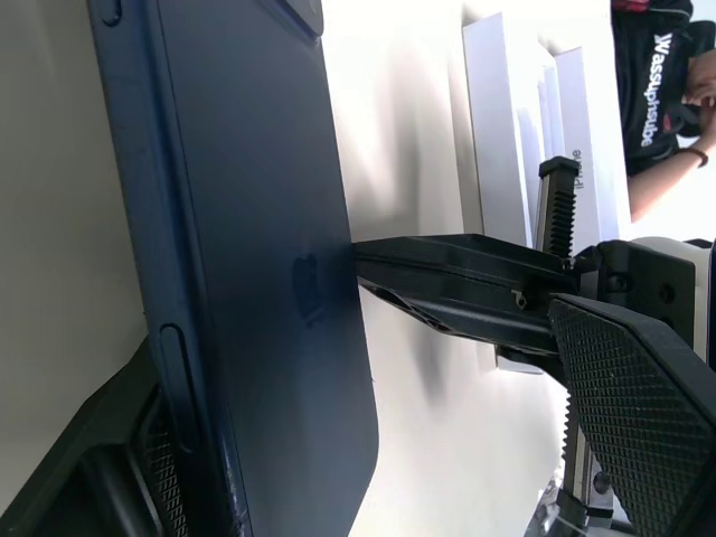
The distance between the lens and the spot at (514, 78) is 21 cm.
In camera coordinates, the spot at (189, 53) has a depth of 6 cm.
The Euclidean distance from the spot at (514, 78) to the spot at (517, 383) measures 16 cm.
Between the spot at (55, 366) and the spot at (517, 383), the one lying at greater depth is the spot at (517, 383).
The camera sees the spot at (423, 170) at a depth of 18 cm.
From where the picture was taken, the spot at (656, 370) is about 7 cm away.
